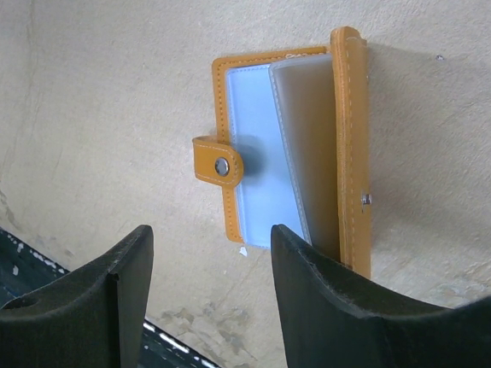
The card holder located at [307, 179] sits 4 cm from the gripper's fingertips.
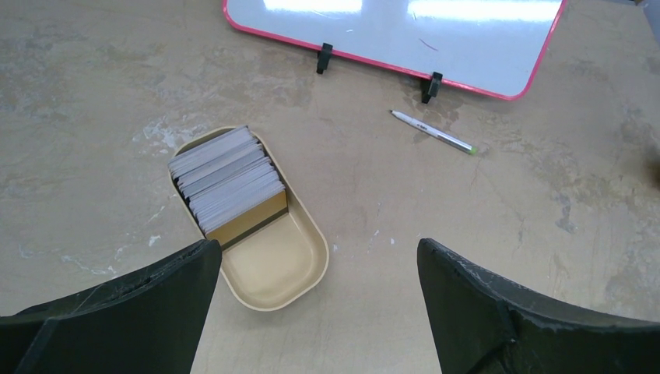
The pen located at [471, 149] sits 38 cm from the gripper's fingertips.
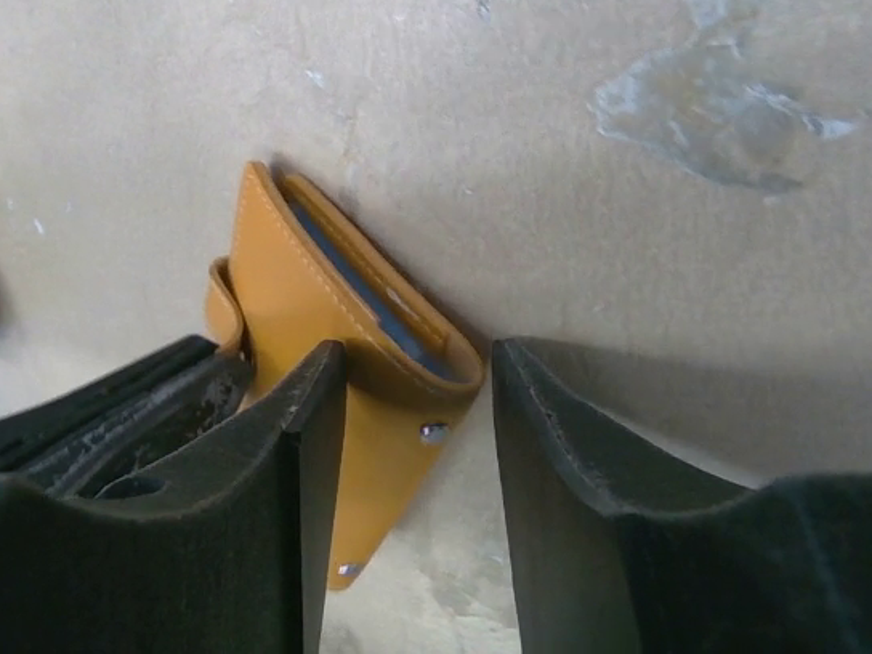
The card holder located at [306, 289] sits 3 cm from the gripper's fingertips.
